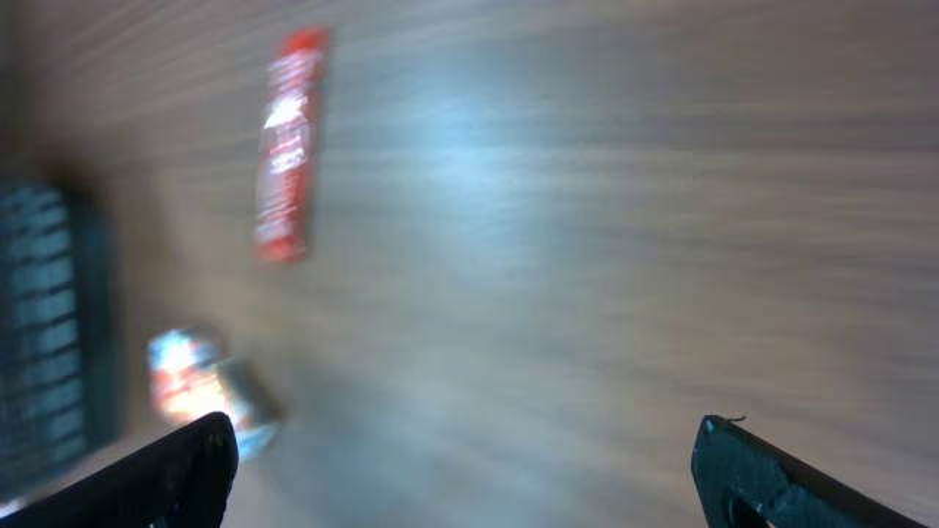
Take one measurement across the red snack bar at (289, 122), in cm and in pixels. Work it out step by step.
Real size ≈ 15.8 cm
Edges: (276, 260), (299, 30)
Size in the image = √((299 − 276)² + (260 − 30)²) = 231 px
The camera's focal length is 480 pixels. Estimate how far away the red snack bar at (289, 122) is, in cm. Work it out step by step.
Depth = focal length × real size ÷ size in the image = 480 × 15.8 ÷ 231 = 32.8 cm
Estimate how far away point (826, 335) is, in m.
0.171
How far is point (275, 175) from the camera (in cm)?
34.4
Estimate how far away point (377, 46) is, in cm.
28.0
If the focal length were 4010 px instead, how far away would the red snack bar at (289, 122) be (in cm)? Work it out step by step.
Depth = focal length × real size ÷ size in the image = 4010 × 15.8 ÷ 231 = 274.3 cm
